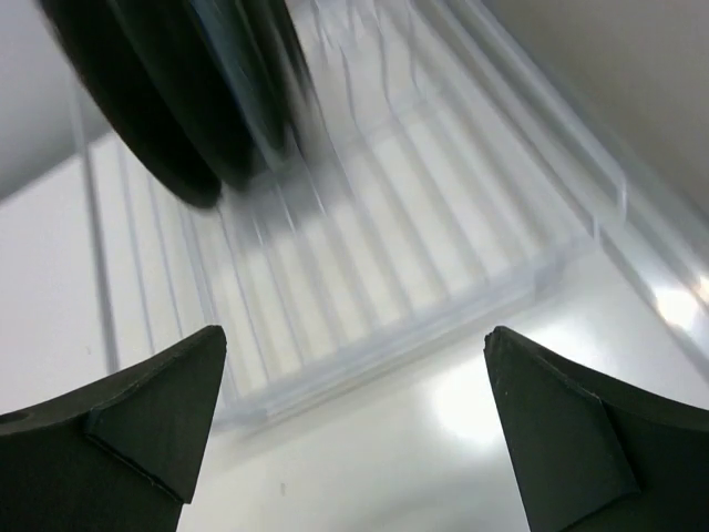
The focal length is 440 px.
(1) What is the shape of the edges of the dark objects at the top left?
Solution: Their edges are curved and rounded, like discs.
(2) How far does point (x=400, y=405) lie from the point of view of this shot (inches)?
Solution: 12.4
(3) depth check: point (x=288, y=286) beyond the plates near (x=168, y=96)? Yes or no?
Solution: yes
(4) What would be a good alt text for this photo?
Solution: A robot gripper faces a white rack holding dark, plate-like objects on a shiny pale surface.
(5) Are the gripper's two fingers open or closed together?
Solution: Open
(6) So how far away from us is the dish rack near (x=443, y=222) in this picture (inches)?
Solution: 13.8
